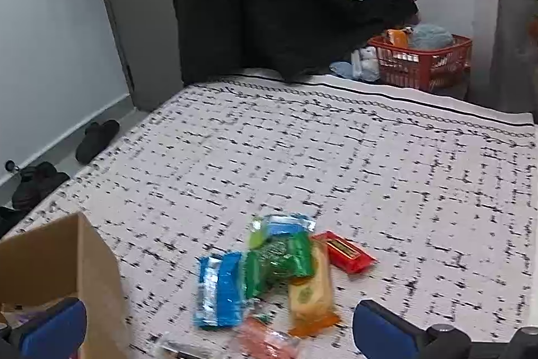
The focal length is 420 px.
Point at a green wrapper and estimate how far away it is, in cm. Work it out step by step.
Pixel: (285, 257)
Opposite edges: (244, 275), (311, 249)
Span in the image = √((311 - 244)² + (275 - 249)²) = 72 px
True span ≈ 6.7 cm
Depth = focal length × true span / span in the image = 420 × 6.7 / 72 = 39.1 cm
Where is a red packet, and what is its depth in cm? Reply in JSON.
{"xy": [347, 257], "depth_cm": 37.3}
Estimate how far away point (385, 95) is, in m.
0.613
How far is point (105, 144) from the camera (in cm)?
163.3
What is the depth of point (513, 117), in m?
0.507
